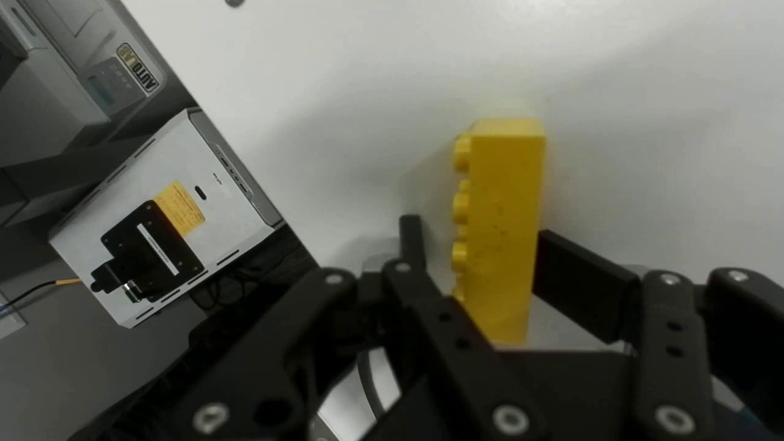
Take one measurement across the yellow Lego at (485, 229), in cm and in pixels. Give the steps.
True size ≈ 2.5 cm
Edges: (456, 227), (537, 234)
Size in the image = √((537 − 456)² + (234 − 227)²) = 81 px
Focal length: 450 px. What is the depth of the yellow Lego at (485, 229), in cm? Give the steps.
Depth = focal length × true size ÷ size in the image = 450 × 2.5 ÷ 81 = 13.9 cm
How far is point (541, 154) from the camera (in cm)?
12.6
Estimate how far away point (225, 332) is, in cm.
96.0
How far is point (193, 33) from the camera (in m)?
0.164
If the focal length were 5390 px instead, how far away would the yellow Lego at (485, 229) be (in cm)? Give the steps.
Depth = focal length × true size ÷ size in the image = 5390 × 2.5 ÷ 81 = 166.4 cm
